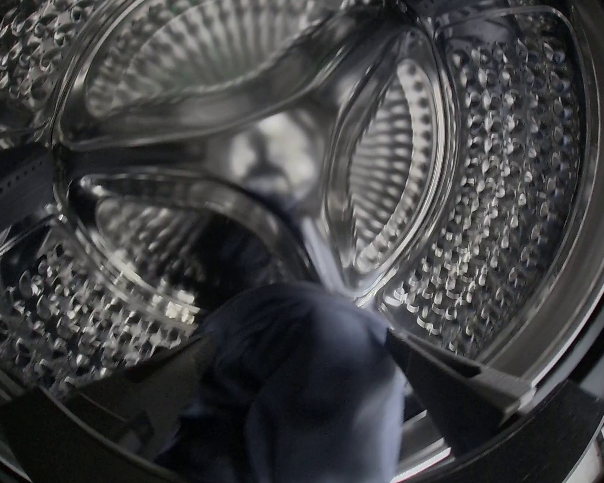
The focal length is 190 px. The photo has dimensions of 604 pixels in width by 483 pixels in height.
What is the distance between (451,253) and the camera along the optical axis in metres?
0.243

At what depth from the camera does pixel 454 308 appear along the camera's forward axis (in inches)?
8.55

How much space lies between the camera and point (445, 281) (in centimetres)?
24.0

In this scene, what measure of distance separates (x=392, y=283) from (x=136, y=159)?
0.386 meters

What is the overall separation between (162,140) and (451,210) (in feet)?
1.228

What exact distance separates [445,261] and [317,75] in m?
0.290

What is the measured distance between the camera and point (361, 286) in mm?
297

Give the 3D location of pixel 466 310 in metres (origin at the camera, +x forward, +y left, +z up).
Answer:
(0.201, -0.220, -0.094)

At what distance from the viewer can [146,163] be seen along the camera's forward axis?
13.9 cm

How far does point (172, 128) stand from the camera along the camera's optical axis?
12.8cm

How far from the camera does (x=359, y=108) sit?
15.8 cm

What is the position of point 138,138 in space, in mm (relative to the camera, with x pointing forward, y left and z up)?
(124, 145, 92)

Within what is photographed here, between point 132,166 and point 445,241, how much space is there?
407 mm

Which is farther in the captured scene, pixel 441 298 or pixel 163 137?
pixel 441 298

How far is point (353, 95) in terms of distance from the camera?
0.491 ft

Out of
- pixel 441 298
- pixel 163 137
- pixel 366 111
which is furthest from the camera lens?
pixel 441 298

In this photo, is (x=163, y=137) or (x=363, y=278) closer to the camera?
(x=163, y=137)
